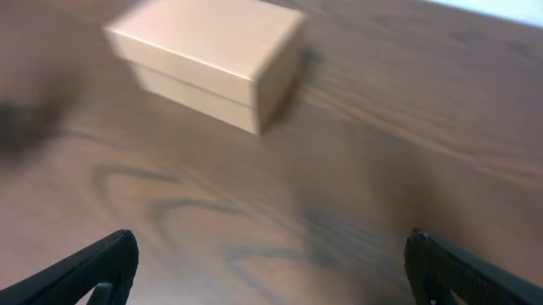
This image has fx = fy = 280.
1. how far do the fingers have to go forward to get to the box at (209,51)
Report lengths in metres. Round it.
Still 0.24 metres.
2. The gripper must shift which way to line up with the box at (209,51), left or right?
Left!
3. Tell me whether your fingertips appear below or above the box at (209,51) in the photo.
The fingertips appear below the box at (209,51) in the photo.
